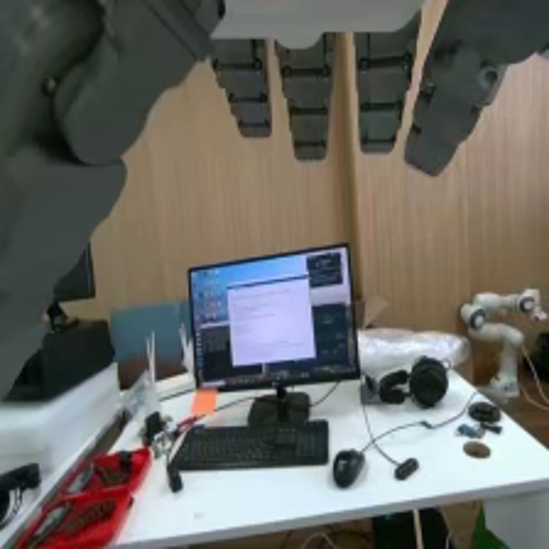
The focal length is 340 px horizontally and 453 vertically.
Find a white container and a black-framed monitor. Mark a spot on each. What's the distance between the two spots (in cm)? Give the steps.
White container: at (47, 435), depth: about 98.3 cm
Black-framed monitor: at (283, 322), depth: about 107.8 cm
Offset across the image: about 73.7 cm
Depth offset = 107.8 - 98.3 = 9.5 cm
Total distance = sqrt(offset across the image^2 + depth offset^2) = sqrt(73.7^2 + 9.5^2) = 74.3 cm
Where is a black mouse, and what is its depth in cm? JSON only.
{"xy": [346, 464], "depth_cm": 79.2}
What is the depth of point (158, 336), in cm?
249.8
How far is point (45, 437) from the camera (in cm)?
97.6
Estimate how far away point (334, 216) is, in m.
2.661
